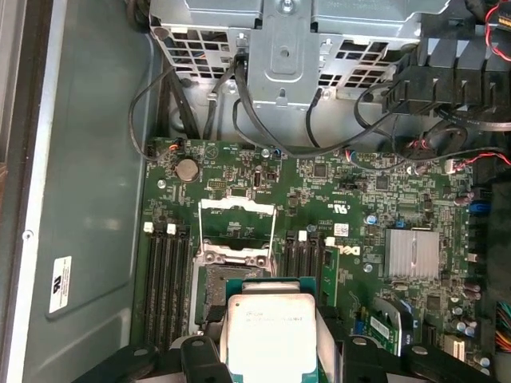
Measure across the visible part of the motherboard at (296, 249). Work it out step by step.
Actual size ≈ 30.2 cm
Edges: (139, 242), (469, 257)
Size in the image = √((469 - 139)² + (257 - 242)²) = 330 px
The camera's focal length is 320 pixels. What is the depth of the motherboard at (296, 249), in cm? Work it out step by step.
Distance = focal length · actual size / size in the image = 320 · 30.2 / 330 = 29.3 cm
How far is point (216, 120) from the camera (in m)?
0.32
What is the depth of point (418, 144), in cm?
28.4
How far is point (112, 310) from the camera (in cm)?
25.3
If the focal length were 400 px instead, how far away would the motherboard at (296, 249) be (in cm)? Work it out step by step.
Distance = focal length · actual size / size in the image = 400 · 30.2 / 330 = 36.6 cm
